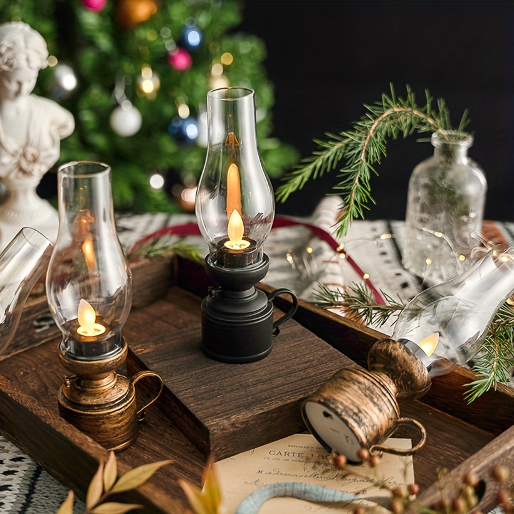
Query: I'm curious how wide the green pine needle sprig near (367, 150) is. (in centimeters)
Result: approx. 5.2 centimetres
Query: Longest side of the brass led lantern near (91, 309) — how long (centimeters)?
Result: approx. 16.0 centimetres
Query: How wide must the gripper open to fit around the clear glass jar near (444, 209) (centimeters)?
Result: approx. 5.9 centimetres
Query: So how long's the black led lantern near (236, 232) (centimeters)?
Result: approx. 16.4 centimetres
Query: Let me know the depth of the brass led lantern near (91, 309). (in centimeters)
Result: approx. 63.5 centimetres
Query: Which one's nearer, the green pine needle sprig near (367, 150) or the clear glass jar near (444, 209)?
Result: the green pine needle sprig
